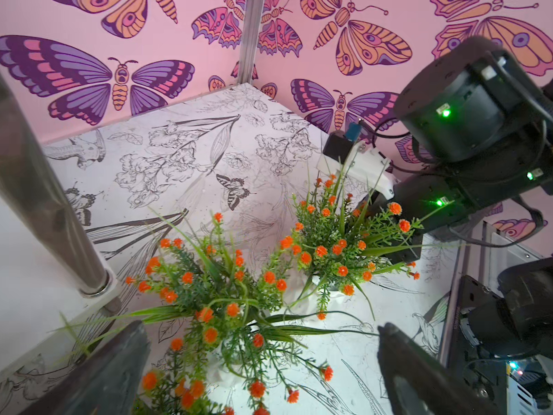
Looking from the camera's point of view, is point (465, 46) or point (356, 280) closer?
point (465, 46)

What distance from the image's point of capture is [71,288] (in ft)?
0.739

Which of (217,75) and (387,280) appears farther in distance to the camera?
(217,75)

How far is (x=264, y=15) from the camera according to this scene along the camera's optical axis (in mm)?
641

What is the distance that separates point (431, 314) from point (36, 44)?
2.498ft

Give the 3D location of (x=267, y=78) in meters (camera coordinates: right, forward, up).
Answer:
(-0.031, 0.730, 0.384)

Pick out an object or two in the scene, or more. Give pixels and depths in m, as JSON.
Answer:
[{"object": "orange-flowered sprays", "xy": [230, 294], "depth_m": 0.179}]

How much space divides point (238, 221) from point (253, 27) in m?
0.568

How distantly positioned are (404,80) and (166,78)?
22.00 inches

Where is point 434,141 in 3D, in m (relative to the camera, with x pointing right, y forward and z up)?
(0.128, 0.195, 0.051)

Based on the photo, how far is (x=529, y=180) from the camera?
0.633ft

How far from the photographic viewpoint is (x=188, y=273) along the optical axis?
0.173 meters

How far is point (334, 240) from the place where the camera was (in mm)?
258

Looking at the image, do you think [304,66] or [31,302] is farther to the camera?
[304,66]

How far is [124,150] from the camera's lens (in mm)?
445

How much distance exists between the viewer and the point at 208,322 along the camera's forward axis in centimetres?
15.5

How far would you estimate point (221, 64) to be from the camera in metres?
0.666

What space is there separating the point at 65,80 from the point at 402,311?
698 millimetres
